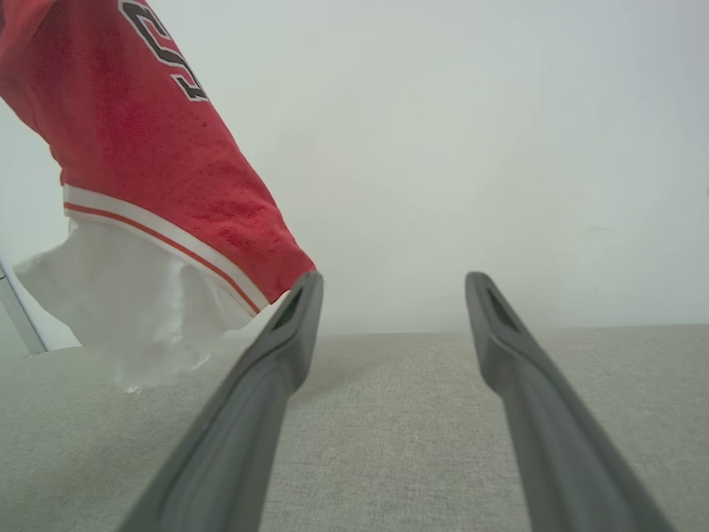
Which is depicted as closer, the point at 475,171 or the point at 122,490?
the point at 122,490

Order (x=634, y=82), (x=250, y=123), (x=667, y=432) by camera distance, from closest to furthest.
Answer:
(x=667, y=432) → (x=634, y=82) → (x=250, y=123)

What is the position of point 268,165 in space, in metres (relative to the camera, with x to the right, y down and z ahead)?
(-0.138, -0.163, 0.595)

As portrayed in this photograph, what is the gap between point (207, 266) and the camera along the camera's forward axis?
24.0cm

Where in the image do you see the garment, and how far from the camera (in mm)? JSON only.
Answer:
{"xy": [139, 147], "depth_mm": 216}

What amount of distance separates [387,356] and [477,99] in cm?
36.9

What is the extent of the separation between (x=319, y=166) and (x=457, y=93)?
0.232 metres

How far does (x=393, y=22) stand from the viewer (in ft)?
1.570

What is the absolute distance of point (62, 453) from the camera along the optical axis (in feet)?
1.132

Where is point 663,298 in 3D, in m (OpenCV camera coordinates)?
(0.481, 0.052, 0.509)

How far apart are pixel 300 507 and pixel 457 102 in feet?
1.639

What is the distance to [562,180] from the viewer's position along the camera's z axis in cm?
49.1

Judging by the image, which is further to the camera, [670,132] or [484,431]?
[670,132]

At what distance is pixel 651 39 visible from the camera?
16.04 inches

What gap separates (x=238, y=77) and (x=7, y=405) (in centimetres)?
53.1

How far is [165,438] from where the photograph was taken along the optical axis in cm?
33.8

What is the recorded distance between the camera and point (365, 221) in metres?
0.586

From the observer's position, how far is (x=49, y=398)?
451 millimetres
